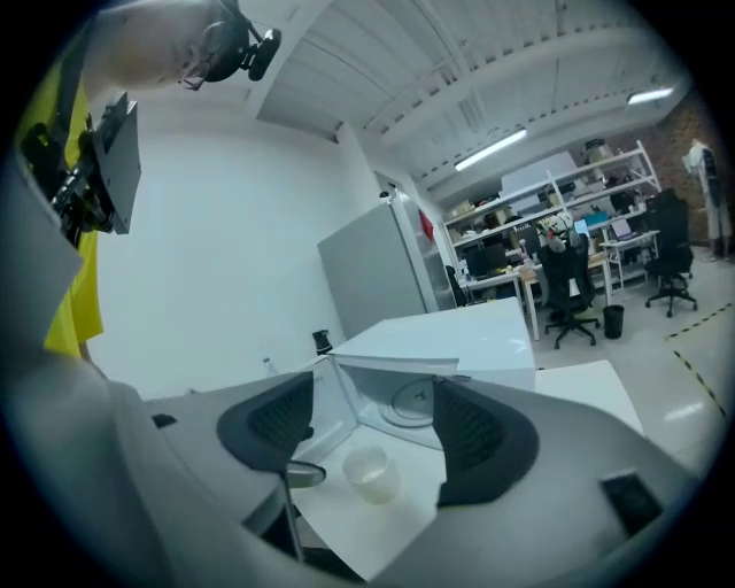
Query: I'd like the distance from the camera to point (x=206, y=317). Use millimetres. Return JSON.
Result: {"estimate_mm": 612}
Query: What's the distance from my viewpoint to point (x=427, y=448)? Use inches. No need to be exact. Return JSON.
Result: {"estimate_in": 12}
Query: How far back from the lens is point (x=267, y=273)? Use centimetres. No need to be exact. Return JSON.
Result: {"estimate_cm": 85}
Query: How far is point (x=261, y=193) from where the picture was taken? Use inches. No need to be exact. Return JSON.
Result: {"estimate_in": 36}
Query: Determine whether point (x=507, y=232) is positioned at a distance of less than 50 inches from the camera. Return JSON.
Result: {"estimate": false}
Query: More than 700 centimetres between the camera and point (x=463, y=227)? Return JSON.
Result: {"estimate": false}
